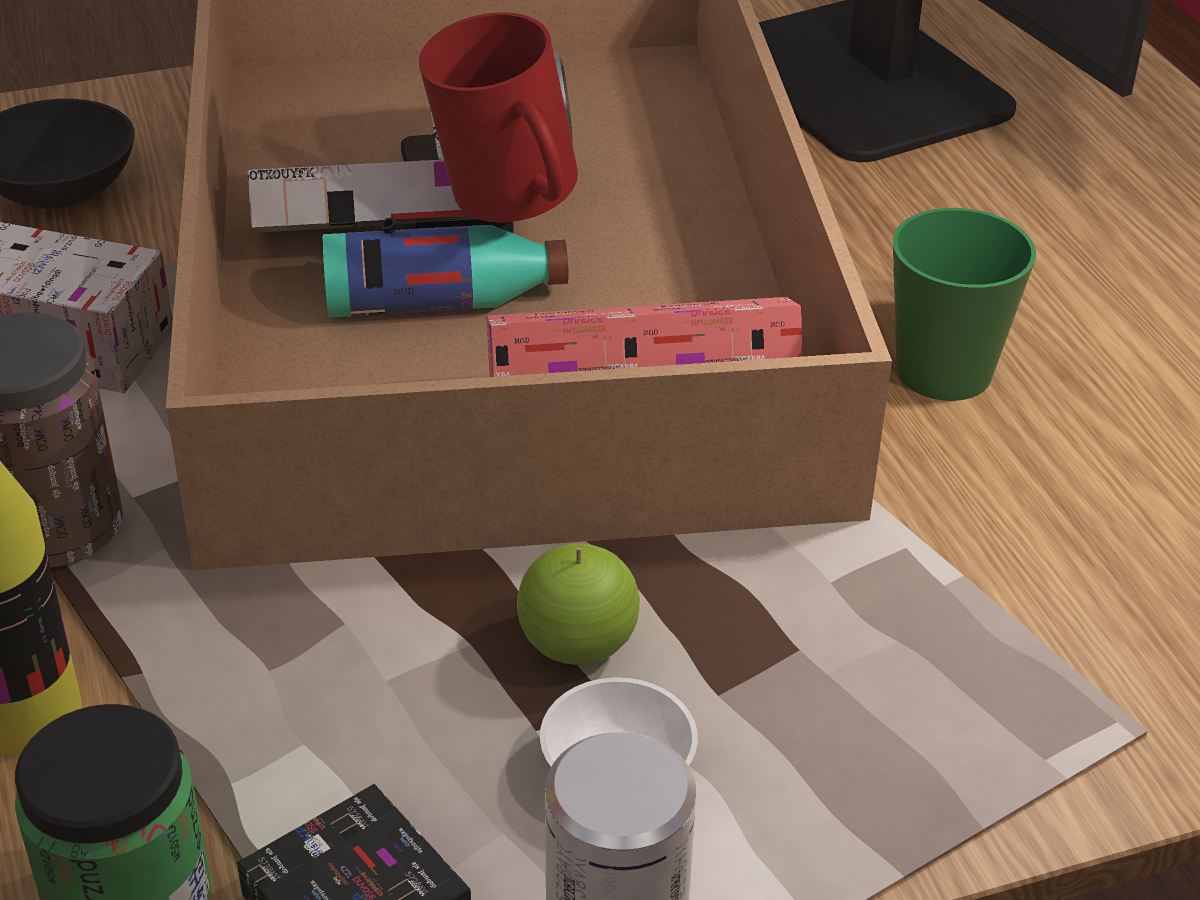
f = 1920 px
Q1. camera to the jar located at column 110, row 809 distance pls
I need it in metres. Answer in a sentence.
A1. The camera sees the jar located at column 110, row 809 at a depth of 0.85m.

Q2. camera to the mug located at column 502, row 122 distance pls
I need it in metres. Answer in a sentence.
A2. The camera sees the mug located at column 502, row 122 at a depth of 1.19m.

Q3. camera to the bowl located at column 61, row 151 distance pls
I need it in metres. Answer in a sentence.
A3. The camera sees the bowl located at column 61, row 151 at a depth of 1.45m.

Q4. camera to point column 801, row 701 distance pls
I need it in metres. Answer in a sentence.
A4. The camera sees point column 801, row 701 at a depth of 1.04m.

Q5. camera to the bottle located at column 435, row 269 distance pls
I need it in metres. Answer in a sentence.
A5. The camera sees the bottle located at column 435, row 269 at a depth of 1.27m.

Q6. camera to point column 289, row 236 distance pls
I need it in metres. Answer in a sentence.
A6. The camera sees point column 289, row 236 at a depth of 1.37m.

